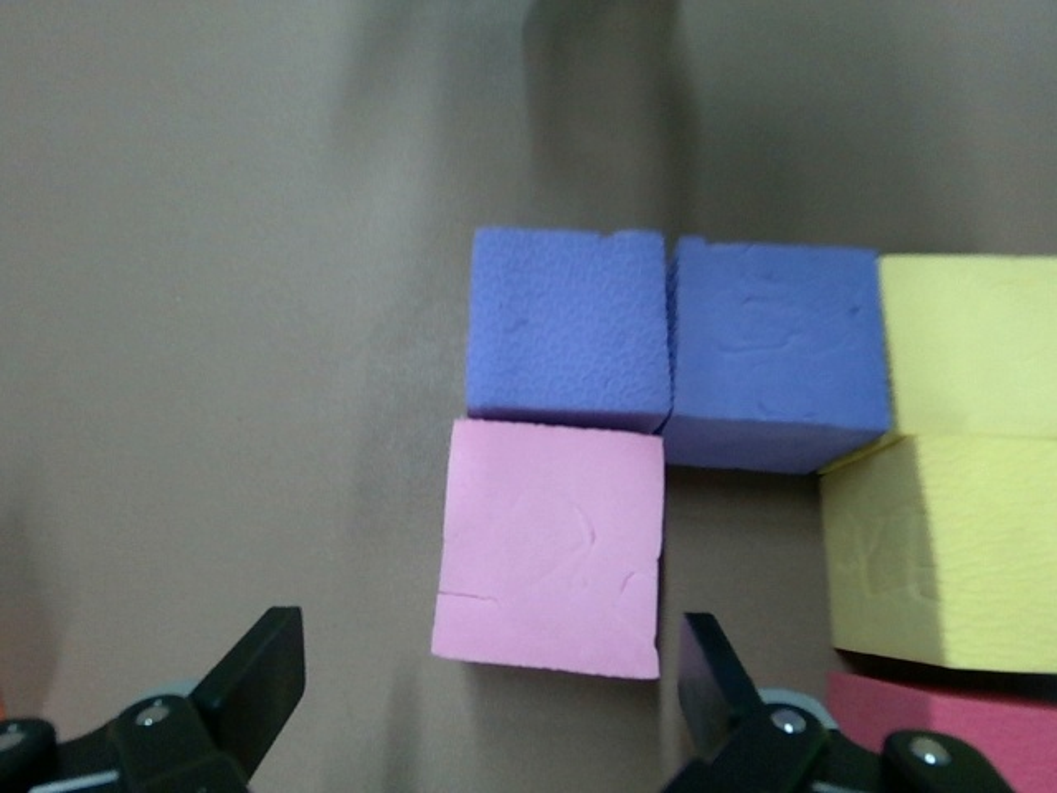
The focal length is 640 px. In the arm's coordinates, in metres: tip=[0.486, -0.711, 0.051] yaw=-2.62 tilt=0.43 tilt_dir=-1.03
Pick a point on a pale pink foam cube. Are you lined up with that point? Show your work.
Pale pink foam cube: at (549, 550)
Going straight down, the gripper lands at: (493, 645)
Error right in the picture ≈ 0.015 m
Error up in the picture ≈ 0.024 m
Picture right, in the arm's axes = (cos(yaw), sin(yaw)) = (cos(-2.62), sin(-2.62)) = (-0.867, -0.498)
Picture up, in the arm's axes = (-sin(yaw), cos(yaw)) = (0.498, -0.867)
Move = error right × picture right + error up × picture up = 0.015 × (-0.867, -0.498) + 0.024 × (0.498, -0.867) = (-0.001, -0.028) m
Goal = tip + move = (0.486, -0.711) + (-0.001, -0.028) = (0.485, -0.739) m
Length of the move = √((-0.001)² + (-0.028)²) = 0.028 m
Lined up (within 0.02 m)? 0.028 ≥ 0.02, so no
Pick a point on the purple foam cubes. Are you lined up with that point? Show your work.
Purple foam cubes: at (570, 327)
Going straight down, the gripper lands at: (493, 645)
Error right in the picture ≈ 0.023 m
Error up in the picture ≈ 0.087 m
Picture right, in the arm's axes = (cos(yaw), sin(yaw)) = (cos(-2.62), sin(-2.62)) = (-0.867, -0.498)
Picture up, in the arm's axes = (-sin(yaw), cos(yaw)) = (0.498, -0.867)
Move = error right × picture right + error up × picture up = 0.023 × (-0.867, -0.498) + 0.087 × (0.498, -0.867) = (0.023, -0.087) m
Goal = tip + move = (0.486, -0.711) + (0.023, -0.087) = (0.509, -0.798) m
Length of the move = √(0.023² + (-0.087)²) = 0.090 m
Lined up (within 0.02 m)? 0.090 ≥ 0.02, so no
